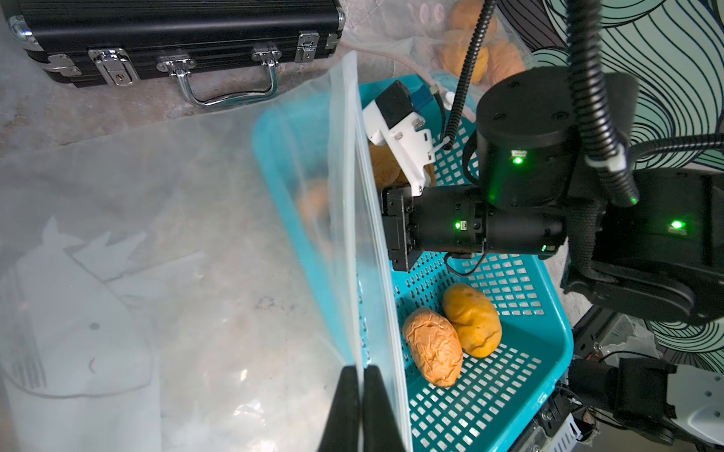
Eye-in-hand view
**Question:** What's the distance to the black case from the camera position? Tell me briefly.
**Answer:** It's 0.256m away.

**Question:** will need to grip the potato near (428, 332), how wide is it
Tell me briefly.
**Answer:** Best guess: 0.057m.

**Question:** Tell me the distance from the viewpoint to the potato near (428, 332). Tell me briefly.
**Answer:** Maybe 0.299m.

